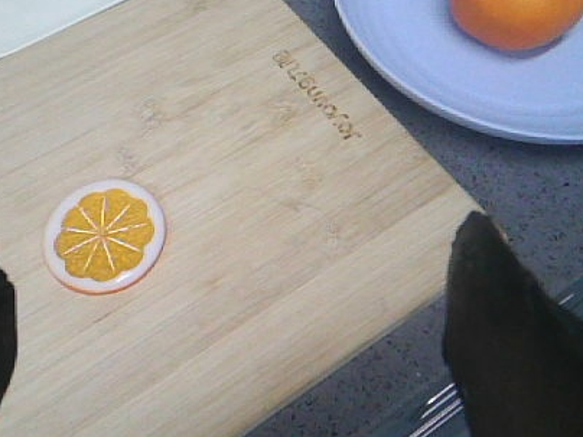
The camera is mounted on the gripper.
* **estimated 3D distance, the surface at <233, 404> to the surface at <564, 15>:** 0.263 m
* **deeper object, the surface at <233, 404> vs the surface at <325, 62>:** the surface at <325, 62>
* **depth of the surface at <521, 382>:** 0.096 m
* **the surface at <564, 15> camera depth:** 0.379 m
* **Euclidean the surface at <35, 49>–the surface at <69, 244>:** 0.127 m
* **farther from viewpoint the surface at <35, 49> vs the surface at <69, 244>:** the surface at <35, 49>
* **depth reading for the surface at <570, 326>:** 0.089 m
